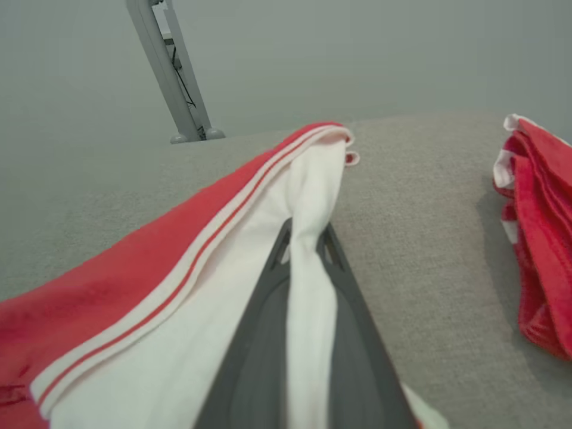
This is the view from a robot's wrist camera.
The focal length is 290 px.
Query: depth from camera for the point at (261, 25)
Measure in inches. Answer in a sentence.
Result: From where the picture was taken, the point at (261, 25) is about 20.6 inches away.
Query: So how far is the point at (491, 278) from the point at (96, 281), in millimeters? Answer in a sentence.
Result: The direct distance between the point at (491, 278) and the point at (96, 281) works out to 212 millimeters.
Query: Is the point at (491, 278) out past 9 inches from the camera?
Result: No.
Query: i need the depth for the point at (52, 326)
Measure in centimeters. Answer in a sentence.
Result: The depth of the point at (52, 326) is 14.7 centimeters.
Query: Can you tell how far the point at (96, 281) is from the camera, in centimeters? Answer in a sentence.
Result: From the viewpoint of this photo, the point at (96, 281) is 15.2 centimeters away.
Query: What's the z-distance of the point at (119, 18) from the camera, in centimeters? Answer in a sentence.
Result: Along the camera's viewing axis, the point at (119, 18) is 51.0 centimeters out.
